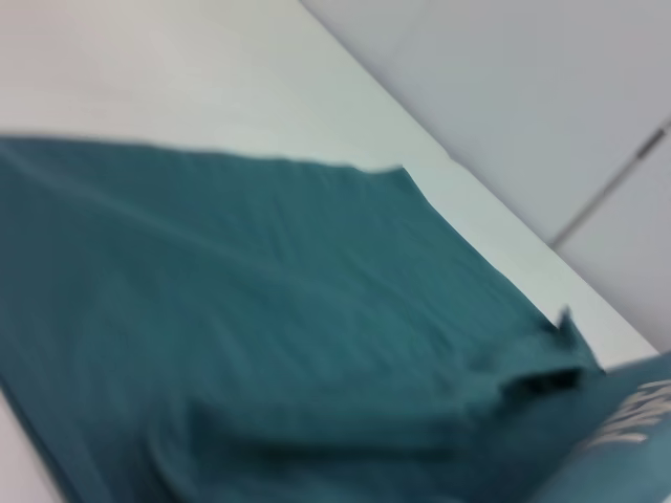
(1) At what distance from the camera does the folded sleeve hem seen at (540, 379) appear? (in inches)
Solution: 19.7 in
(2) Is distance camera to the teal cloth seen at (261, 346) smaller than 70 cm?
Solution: yes
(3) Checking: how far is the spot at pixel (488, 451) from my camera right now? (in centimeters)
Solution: 39.6 cm
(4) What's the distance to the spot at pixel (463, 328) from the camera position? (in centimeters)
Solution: 51.1 cm
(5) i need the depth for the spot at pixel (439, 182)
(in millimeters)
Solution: 806 mm
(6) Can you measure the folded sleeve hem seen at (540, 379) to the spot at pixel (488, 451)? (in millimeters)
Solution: 127 mm
